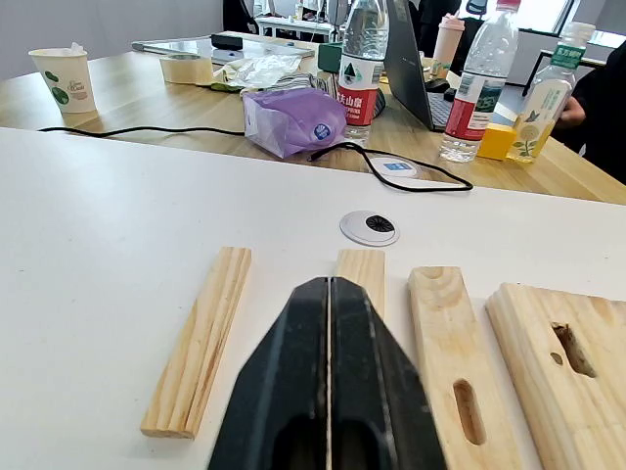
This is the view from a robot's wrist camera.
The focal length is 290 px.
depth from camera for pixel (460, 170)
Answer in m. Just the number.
0.481

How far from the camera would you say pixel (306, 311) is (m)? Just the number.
0.077

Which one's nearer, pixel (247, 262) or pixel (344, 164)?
pixel (247, 262)

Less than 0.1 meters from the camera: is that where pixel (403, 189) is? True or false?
false

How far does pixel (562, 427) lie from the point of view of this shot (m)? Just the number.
0.140

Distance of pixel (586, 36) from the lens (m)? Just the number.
0.411

